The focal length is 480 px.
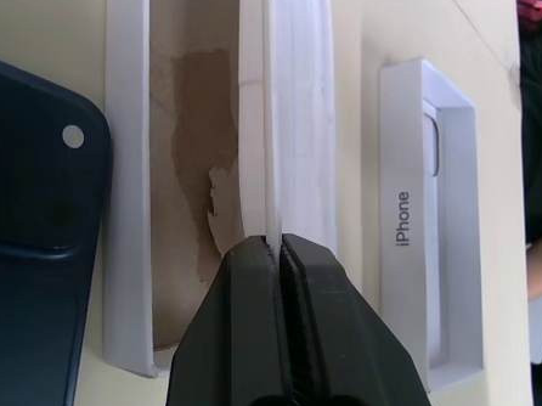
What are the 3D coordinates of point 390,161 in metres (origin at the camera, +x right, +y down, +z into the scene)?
(0.065, -0.023, 0.269)

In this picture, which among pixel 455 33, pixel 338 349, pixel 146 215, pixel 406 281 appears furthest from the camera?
pixel 455 33

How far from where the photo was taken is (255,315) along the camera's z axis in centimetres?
6.7

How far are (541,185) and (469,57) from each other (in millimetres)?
588

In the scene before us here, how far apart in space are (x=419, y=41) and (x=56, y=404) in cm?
29.7

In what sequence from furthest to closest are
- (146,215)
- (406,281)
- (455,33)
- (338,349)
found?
1. (455,33)
2. (406,281)
3. (146,215)
4. (338,349)

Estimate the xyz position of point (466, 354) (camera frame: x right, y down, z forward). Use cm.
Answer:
(12.8, 10.0, 32.4)

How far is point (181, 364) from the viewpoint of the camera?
63mm

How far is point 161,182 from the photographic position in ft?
0.454

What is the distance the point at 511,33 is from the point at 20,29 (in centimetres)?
54.6

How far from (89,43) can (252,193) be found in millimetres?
65

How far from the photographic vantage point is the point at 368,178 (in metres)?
0.255

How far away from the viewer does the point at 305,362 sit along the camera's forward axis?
6.4 centimetres

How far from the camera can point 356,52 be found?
0.824 ft

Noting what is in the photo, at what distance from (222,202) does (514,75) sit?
494 millimetres

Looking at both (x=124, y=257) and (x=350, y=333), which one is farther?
(x=124, y=257)

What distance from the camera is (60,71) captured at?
0.389ft

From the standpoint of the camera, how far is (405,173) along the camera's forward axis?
269 mm

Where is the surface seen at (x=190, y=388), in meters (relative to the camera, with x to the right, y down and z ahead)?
(-0.010, 0.024, 0.060)

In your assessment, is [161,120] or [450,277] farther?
[450,277]

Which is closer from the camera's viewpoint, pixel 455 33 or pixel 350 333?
pixel 350 333

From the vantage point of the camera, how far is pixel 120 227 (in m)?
0.122

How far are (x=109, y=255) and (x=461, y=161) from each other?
0.269 m
